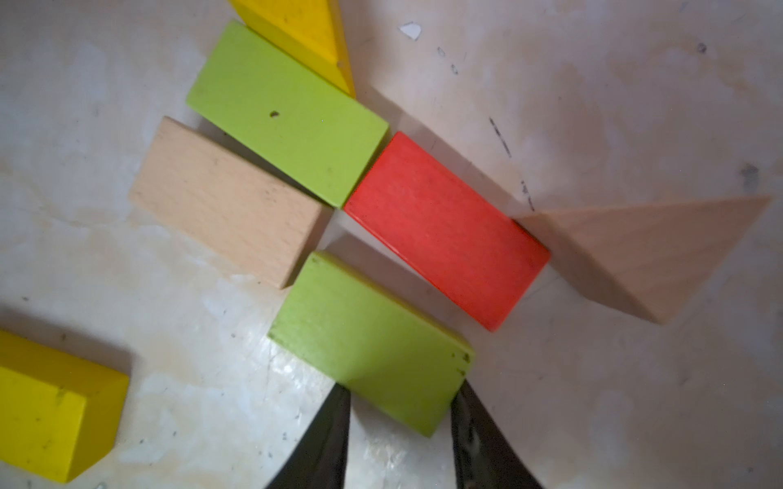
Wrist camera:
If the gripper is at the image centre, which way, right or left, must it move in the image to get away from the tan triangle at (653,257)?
Left
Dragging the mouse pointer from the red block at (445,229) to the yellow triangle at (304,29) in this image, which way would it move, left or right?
Left
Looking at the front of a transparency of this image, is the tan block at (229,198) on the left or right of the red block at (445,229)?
Left
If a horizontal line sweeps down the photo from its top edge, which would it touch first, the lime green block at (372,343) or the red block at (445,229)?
The red block
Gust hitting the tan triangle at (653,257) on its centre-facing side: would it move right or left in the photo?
Right
